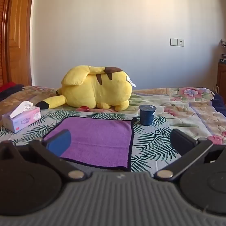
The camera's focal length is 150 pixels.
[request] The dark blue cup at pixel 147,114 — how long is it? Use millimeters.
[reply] approx. 83 millimeters
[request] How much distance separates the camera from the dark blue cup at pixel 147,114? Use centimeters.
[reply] approx. 55.9 centimeters
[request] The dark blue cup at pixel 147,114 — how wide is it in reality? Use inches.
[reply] approx. 2.2 inches
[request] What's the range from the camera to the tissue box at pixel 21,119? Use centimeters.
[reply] approx. 47.5 centimeters
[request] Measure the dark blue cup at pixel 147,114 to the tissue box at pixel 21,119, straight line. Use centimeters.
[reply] approx. 48.5 centimeters
